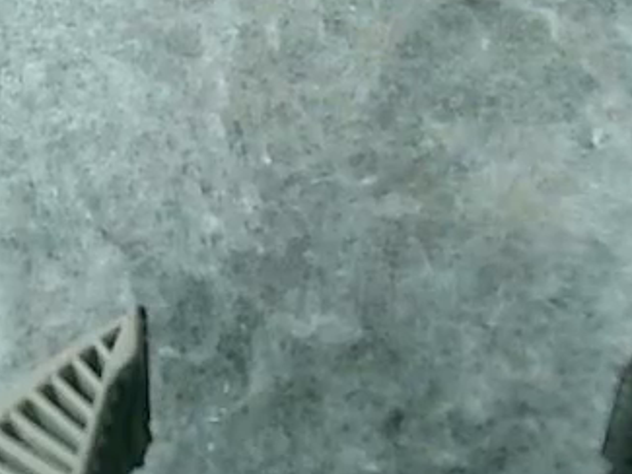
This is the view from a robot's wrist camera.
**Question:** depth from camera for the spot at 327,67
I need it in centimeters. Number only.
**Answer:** 14.1

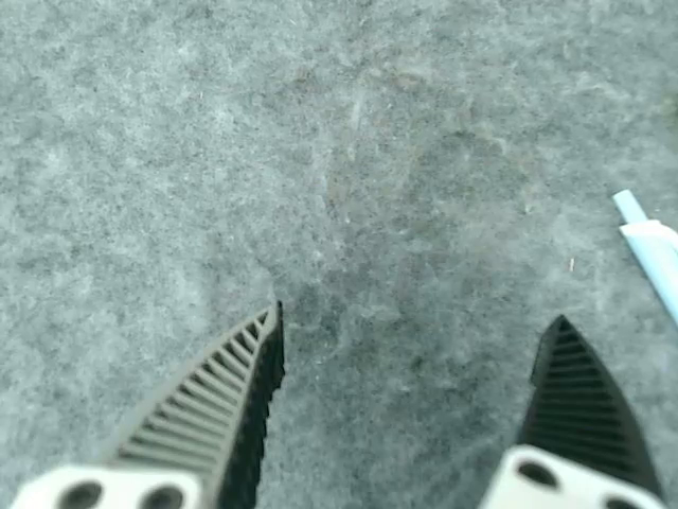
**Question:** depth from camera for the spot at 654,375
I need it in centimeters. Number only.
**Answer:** 13.6

